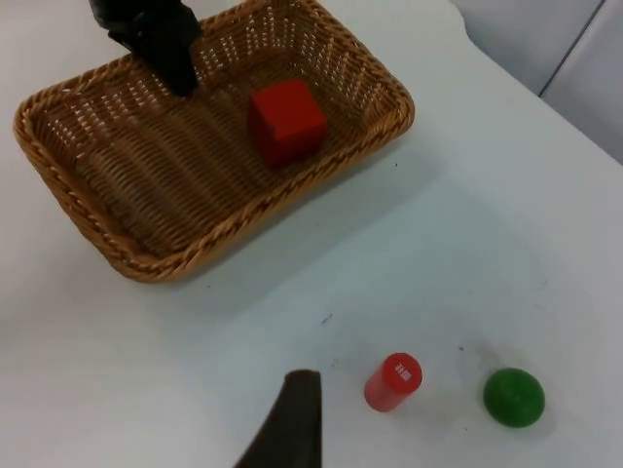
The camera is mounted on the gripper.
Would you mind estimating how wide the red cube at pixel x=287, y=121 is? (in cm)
Around 6.4 centimetres
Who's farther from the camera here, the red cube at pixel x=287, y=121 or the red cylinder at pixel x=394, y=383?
The red cube
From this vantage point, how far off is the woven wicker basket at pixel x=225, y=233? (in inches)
Around 17.2 inches
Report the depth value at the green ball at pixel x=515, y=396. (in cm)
Around 43.0 centimetres
